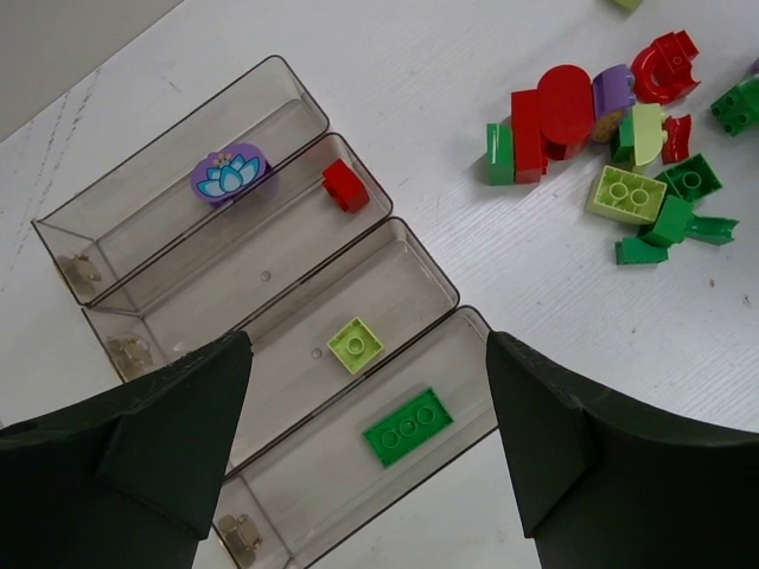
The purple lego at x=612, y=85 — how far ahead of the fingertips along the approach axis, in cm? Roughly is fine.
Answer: I'd say 23cm.
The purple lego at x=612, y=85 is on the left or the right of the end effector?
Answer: Right!
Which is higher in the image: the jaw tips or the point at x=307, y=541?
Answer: The jaw tips are higher in the image.
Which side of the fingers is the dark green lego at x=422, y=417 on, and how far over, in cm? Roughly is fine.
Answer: Just about 4cm to the right.
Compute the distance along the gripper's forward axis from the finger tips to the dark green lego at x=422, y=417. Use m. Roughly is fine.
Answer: 0.07m along the approach axis.
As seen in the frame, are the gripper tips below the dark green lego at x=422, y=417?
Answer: No.
